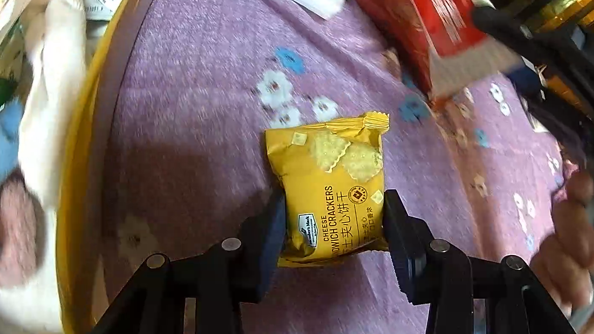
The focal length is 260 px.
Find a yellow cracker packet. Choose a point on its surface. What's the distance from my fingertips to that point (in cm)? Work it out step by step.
Where the fingertips would meet: at (333, 202), depth ≈ 13.1 cm
Yellow cracker packet: at (332, 183), depth ≈ 11.6 cm
Ahead = object depth − fingertip depth = 11.6 − 13.1 = -1.5 cm
Right of the fingertips ≈ 0.0 cm
Down from the fingertips ≈ -1.3 cm
Straight-line distance = √(ahead² + right² + down²) = √((-1.5)² + 0.0² + (-1.3)²) = 2.0 cm
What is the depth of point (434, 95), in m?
0.21
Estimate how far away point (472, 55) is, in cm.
15.7
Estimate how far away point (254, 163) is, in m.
0.13
